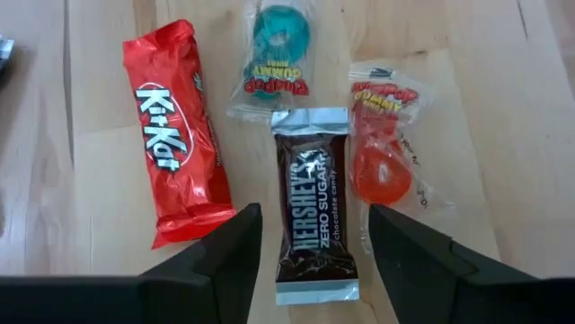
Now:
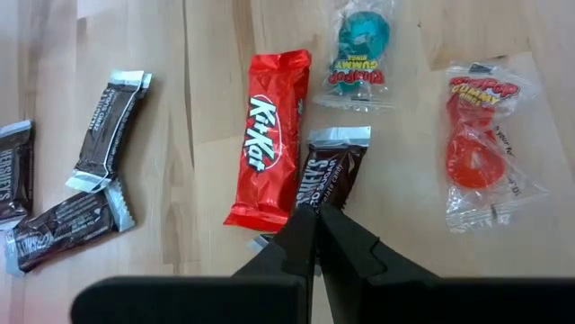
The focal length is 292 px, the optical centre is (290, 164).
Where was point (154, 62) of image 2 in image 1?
[21, 24]
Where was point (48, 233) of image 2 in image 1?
out of view
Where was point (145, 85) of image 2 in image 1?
[5, 55]
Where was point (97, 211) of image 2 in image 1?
out of view
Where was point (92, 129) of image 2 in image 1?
out of view
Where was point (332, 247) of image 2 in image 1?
on the gripper
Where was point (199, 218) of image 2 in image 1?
[78, 225]
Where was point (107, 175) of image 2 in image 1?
out of view
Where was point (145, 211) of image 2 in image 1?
[5, 216]
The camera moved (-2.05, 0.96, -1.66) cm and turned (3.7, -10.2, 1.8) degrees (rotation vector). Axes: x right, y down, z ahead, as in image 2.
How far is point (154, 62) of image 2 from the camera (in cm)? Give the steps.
Match in image 1: (21, 24)
Lens distortion: small
Corrected for the turn = (21, 24) rotated by (-3.7, 10.2, -1.8) degrees = (106, 69)
Shift in x = 106 - 154 = -48 px
Pixels from centre = 106 - 290 = -184 px
Depth = (focal length * move right - pixels from centre * move ahead) / shift = (292 * (-2.05) - (-184) * (-1.66)) / (-48) = (-598.6 - 305.44) / (-48) = -904.04 / (-48) = 18.8 cm
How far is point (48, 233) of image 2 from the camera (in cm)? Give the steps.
Match in image 1: out of view, so can't triangulate
Depth ~ 16.5 cm
